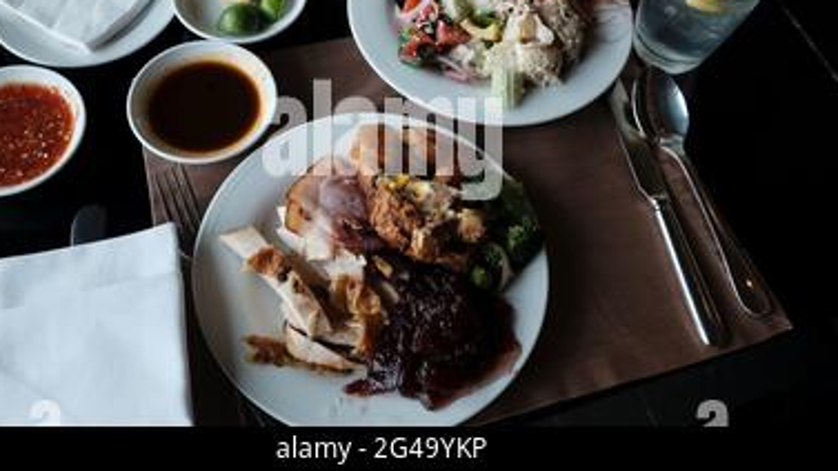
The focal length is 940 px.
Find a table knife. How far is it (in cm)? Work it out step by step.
Location: (667, 221)
Edge pixels: (614, 87), (716, 345)
Span in the image = sqrt((716 - 614)^2 + (345 - 87)^2) = 277 px
Physical span ≈ 20.6 cm
Distance = focal length * physical span / span in the image = 940 * 20.6 / 277 = 69.9 cm
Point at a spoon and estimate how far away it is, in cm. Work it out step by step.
Location: (670, 138)
Edge pixels: (643, 72), (761, 316)
Span in the image = sqrt((761 - 643)^2 + (316 - 72)^2) = 271 px
Physical span ≈ 21.7 cm
Distance = focal length * physical span / span in the image = 940 * 21.7 / 271 = 75.3 cm
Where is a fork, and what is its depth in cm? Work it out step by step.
Location: (187, 238)
Edge pixels: (167, 169), (252, 425)
Span in the image = sqrt((252 - 167)^2 + (425 - 169)^2) = 270 px
Physical span ≈ 20.4 cm
Distance = focal length * physical span / span in the image = 940 * 20.4 / 270 = 71.0 cm
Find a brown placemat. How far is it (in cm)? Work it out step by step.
Location: (581, 245)
Edge pixels: (265, 58), (727, 352)
Span in the image = sqrt((727 - 265)^2 + (352 - 58)^2) = 548 px
Physical span ≈ 40.7 cm
Distance = focal length * physical span / span in the image = 940 * 40.7 / 548 = 69.8 cm
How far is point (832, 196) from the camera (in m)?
0.747
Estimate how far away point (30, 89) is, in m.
0.754
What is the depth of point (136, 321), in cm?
62.5
